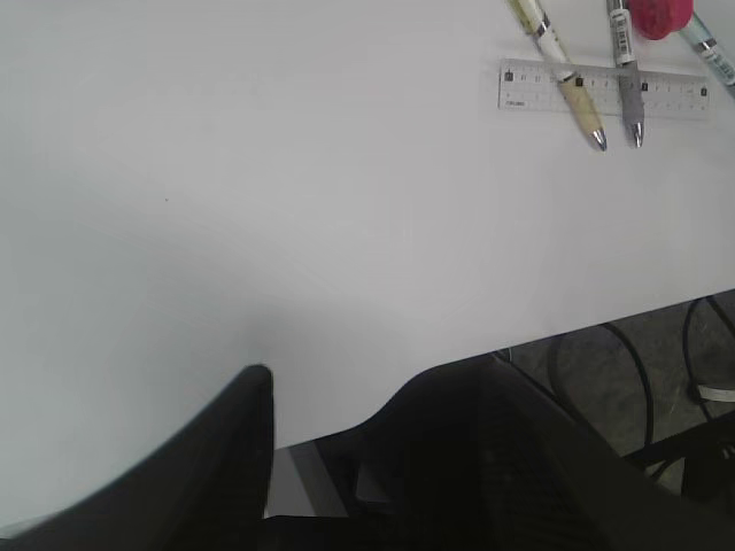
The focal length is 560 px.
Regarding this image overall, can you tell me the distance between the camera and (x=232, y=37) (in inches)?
12.06

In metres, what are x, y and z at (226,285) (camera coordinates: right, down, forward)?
(-0.080, 0.015, 0.319)

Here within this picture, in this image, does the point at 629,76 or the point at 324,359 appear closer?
the point at 324,359

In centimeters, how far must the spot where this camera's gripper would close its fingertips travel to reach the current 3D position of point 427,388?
27.6

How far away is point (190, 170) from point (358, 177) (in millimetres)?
96

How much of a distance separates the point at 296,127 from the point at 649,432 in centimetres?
133.6

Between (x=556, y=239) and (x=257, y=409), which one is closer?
(x=257, y=409)

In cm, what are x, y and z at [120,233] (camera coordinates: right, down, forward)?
(-13.1, -1.3, 29.9)

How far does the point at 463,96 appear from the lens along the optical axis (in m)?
0.35

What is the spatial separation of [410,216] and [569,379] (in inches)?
41.92

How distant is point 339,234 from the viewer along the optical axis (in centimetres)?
33.7

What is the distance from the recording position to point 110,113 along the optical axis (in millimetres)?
292

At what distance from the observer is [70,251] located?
0.29m

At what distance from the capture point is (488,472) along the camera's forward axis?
11.3cm

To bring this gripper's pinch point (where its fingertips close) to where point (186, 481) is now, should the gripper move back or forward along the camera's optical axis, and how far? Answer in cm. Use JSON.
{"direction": "back", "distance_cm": 4.4}

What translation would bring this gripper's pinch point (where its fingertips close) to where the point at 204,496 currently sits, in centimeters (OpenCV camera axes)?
(-2.4, 0.0, -4.5)

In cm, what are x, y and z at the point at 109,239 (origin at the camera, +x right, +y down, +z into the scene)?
(-13.6, -1.0, 29.8)

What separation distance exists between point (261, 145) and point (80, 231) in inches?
4.08

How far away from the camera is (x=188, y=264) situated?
312 millimetres

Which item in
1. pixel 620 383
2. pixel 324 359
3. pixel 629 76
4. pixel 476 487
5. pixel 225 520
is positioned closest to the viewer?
pixel 225 520

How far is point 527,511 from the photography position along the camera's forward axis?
91 mm

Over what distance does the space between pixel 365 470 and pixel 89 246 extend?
493 millimetres

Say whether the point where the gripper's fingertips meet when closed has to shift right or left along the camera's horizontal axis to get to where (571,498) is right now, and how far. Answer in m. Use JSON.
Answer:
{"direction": "right", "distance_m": 0.023}

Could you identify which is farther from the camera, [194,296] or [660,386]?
[660,386]

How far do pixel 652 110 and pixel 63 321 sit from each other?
39.0 cm

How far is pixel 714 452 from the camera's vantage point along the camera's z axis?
51.8 centimetres

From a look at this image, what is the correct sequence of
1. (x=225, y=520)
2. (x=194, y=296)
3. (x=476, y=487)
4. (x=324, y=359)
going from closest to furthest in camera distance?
1. (x=225, y=520)
2. (x=194, y=296)
3. (x=324, y=359)
4. (x=476, y=487)
